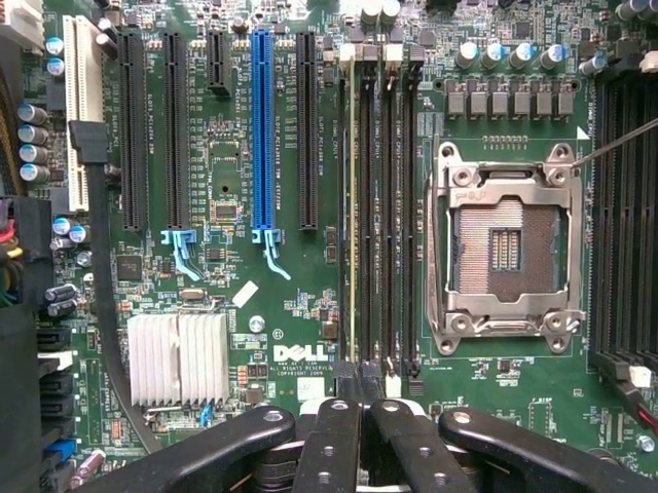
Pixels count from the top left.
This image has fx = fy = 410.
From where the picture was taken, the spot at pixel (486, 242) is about 19.5 cm away.
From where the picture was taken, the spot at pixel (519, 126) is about 19.5 cm away.
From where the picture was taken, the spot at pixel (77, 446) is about 20.0 cm away.
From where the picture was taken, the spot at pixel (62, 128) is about 19.2 cm away.
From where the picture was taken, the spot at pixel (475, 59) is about 19.4 cm away.
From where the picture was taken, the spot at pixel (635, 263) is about 19.8 cm away.
